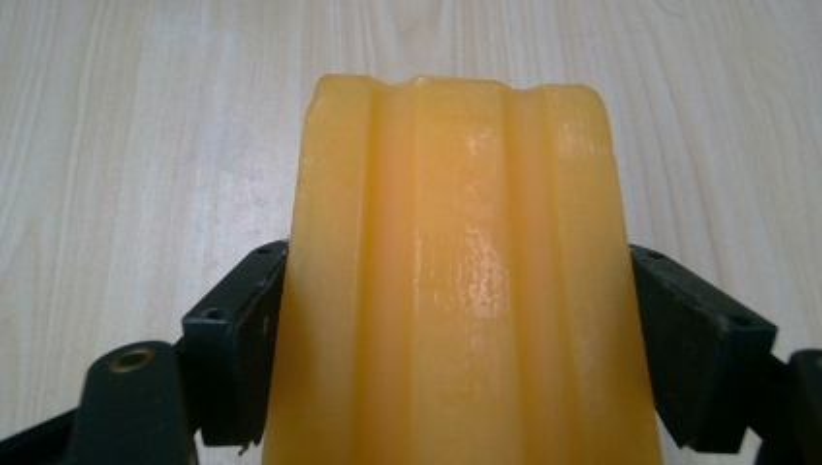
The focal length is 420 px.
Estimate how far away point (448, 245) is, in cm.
8.0
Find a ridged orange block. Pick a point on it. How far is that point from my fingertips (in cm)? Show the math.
Where the fingertips would meet: pixel (443, 256), depth ~ 11.2 cm
Ridged orange block: pixel (460, 357), depth ~ 7.5 cm
Forward = object depth - fingertip depth = 7.5 - 11.2 = -3.7 cm
Right of the fingertips ~ 0.0 cm
Down from the fingertips ~ 1.6 cm
Total distance = sqrt(forward**2 + right**2 + down**2) = sqrt((-3.7)**2 + 0.0**2 + 1.6**2) = 4.0 cm
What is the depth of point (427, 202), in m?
0.083
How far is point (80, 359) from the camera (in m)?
0.173
